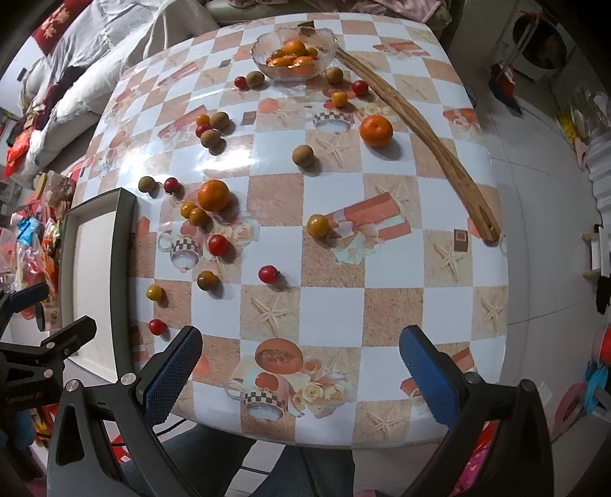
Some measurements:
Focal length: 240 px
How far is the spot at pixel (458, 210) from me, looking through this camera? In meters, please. 0.226 m
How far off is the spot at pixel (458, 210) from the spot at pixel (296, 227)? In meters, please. 0.192 m
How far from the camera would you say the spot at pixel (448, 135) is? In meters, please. 0.233 m
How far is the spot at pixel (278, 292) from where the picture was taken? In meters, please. 0.248 m
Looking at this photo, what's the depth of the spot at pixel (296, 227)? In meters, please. 0.252 m
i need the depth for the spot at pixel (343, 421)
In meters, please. 0.216 m
